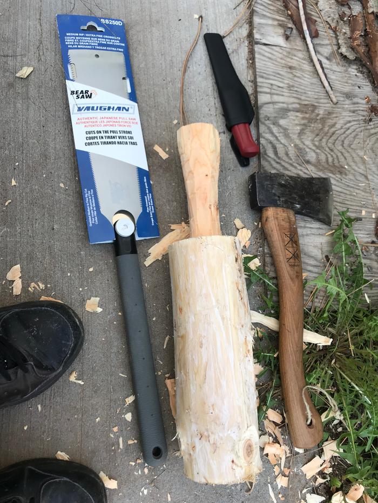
the saw blade seen at x=106, y=167 grasp width: 9.9 centimeters
the blue and white saw packaging width, estimated: 9.8 centimeters
the wood chip seen at x=276, y=328 length: 12.7 centimeters
